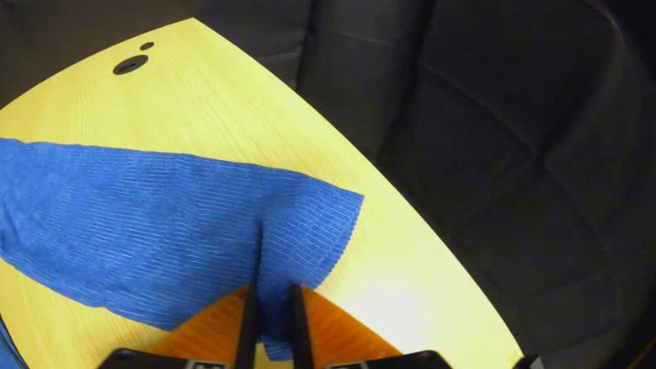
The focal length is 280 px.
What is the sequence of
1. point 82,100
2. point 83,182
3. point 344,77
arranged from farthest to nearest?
point 344,77
point 82,100
point 83,182

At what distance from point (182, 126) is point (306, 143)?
100mm

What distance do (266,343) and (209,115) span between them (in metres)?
0.187

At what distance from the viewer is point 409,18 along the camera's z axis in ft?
1.296

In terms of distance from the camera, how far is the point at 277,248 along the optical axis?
0.140m

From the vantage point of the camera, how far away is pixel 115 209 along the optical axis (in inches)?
5.52

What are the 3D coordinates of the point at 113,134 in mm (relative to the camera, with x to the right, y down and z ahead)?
(-179, -51, 172)

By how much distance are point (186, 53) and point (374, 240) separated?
312mm

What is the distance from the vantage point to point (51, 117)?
178 millimetres

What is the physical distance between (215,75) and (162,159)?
0.403 feet

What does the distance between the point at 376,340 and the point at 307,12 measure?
2.130 feet

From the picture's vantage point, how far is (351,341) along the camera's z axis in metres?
0.084

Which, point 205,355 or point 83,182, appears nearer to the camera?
point 205,355

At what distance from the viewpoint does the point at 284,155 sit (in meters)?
0.181

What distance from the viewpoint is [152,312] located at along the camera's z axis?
0.109 m

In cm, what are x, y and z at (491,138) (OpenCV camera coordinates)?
(32.4, -9.7, 44.5)

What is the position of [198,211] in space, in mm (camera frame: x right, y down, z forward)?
(-80, 19, 153)

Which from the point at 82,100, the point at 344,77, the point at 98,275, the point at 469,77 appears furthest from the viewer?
the point at 344,77

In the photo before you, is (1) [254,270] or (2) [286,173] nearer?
(1) [254,270]

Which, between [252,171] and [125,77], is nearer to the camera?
[252,171]

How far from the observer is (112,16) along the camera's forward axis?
0.837ft

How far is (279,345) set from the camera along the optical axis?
0.355ft

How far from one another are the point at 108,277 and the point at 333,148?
18.1 cm
